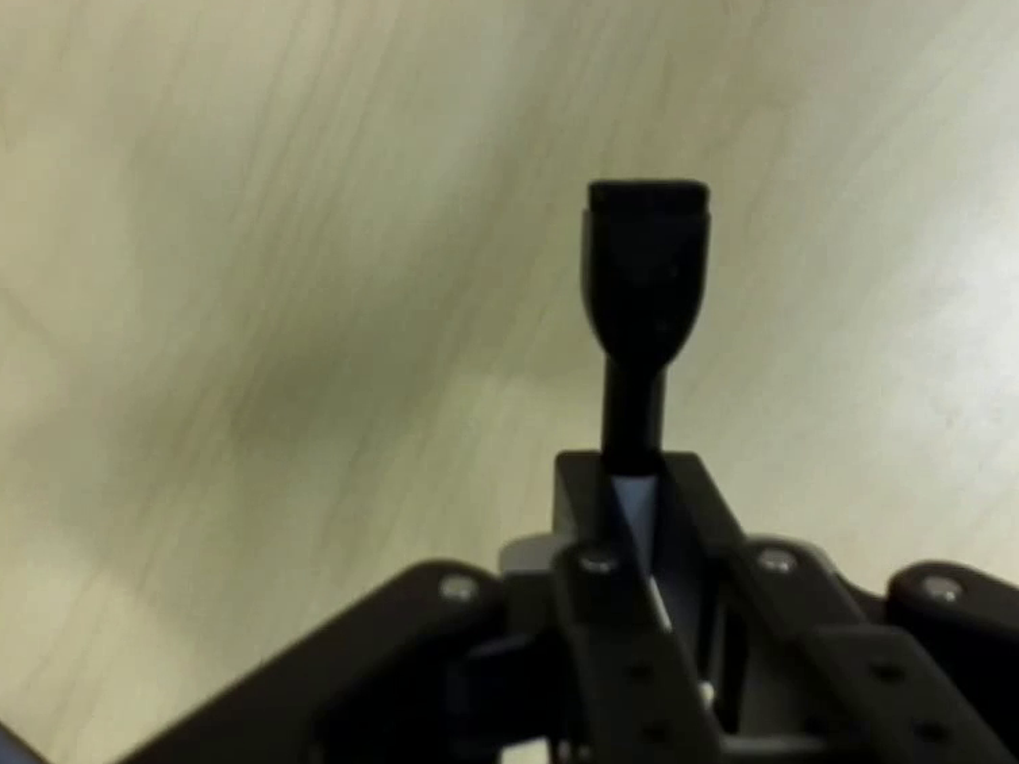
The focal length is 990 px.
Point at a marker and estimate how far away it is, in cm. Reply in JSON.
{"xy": [646, 287], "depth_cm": 15.6}
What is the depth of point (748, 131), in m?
0.262
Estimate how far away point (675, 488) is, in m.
0.153
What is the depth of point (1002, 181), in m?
0.257
